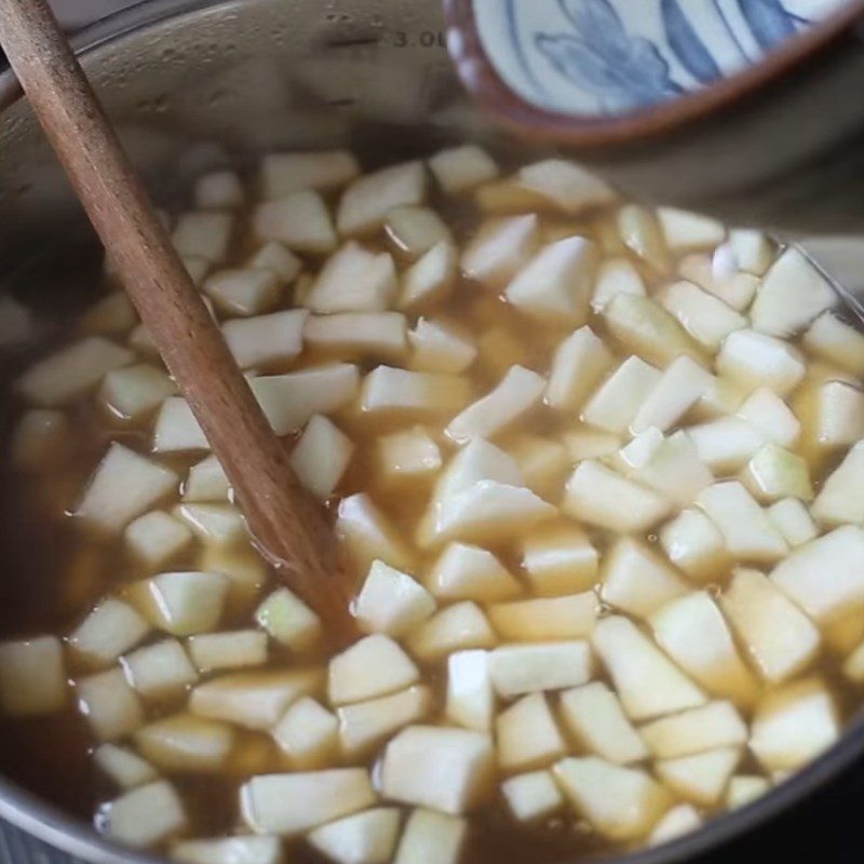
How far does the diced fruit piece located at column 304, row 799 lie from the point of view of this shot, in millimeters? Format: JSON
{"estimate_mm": 458}
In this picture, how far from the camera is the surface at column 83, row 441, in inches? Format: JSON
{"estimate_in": 21}
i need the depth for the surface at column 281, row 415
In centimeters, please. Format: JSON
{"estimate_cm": 53}
